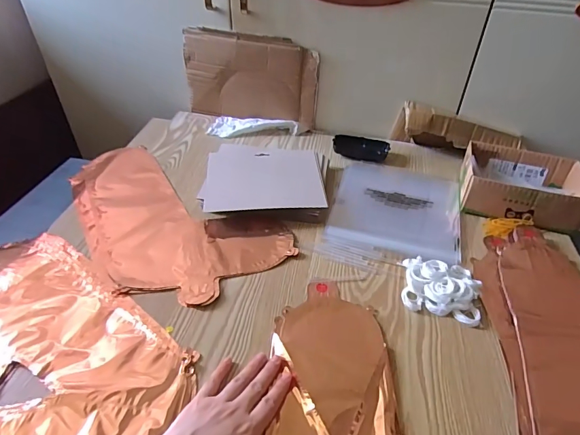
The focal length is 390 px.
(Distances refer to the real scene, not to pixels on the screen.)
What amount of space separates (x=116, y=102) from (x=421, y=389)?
108.3 centimetres

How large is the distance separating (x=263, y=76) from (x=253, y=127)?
10.6cm

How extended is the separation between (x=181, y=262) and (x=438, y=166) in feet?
1.702

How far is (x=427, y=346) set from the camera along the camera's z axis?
1.516 ft

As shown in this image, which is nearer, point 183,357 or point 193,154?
point 183,357

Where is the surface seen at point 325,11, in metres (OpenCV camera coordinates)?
(0.067, -0.386, 0.727)

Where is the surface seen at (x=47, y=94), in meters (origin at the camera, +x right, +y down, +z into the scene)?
(-0.671, -0.343, 1.104)

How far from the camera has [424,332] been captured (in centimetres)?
47.6

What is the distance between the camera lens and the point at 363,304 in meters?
0.508

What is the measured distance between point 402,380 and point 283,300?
0.569 ft

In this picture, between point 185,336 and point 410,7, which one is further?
point 410,7

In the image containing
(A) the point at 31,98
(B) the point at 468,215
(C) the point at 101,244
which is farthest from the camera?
(A) the point at 31,98

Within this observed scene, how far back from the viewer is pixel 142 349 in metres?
0.450

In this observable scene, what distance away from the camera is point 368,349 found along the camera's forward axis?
17.73 inches

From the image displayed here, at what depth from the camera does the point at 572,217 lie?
59.0cm

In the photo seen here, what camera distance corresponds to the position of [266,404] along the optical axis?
39.1cm

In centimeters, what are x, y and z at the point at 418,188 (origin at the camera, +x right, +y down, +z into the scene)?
(23.2, -5.2, 69.5)

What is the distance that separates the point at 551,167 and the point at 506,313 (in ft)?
1.111

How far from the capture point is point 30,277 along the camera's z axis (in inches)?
20.62

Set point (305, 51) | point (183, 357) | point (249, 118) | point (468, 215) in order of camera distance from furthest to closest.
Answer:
1. point (249, 118)
2. point (305, 51)
3. point (468, 215)
4. point (183, 357)

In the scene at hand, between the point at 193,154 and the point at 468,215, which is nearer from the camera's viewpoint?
the point at 468,215

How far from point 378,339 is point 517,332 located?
17.8 cm

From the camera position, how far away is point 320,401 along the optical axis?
0.404m
